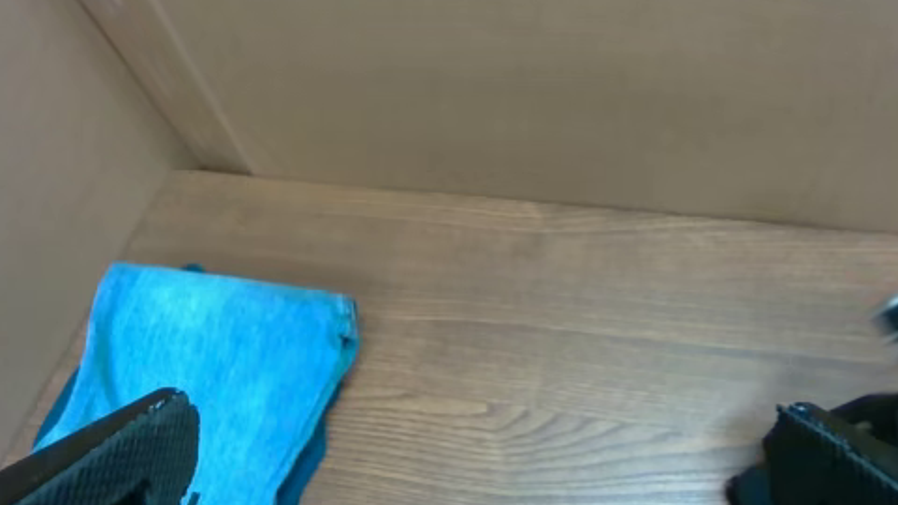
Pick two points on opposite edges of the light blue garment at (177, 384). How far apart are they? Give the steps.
Real span ≈ 21.8 cm
Opposite edges: (86, 348), (309, 437)
Span in the image = √((309 − 86)² + (437 − 348)²) = 240 px
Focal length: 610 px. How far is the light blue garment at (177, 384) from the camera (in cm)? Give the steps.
Distance from the camera = focal length × real span / span in the image = 610 × 21.8 / 240 = 55.4 cm
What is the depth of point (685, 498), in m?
0.55
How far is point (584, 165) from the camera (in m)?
0.68
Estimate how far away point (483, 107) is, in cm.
63.1
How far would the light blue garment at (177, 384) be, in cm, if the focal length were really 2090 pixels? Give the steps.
Distance from the camera = focal length × real span / span in the image = 2090 × 21.8 / 240 = 189.8 cm
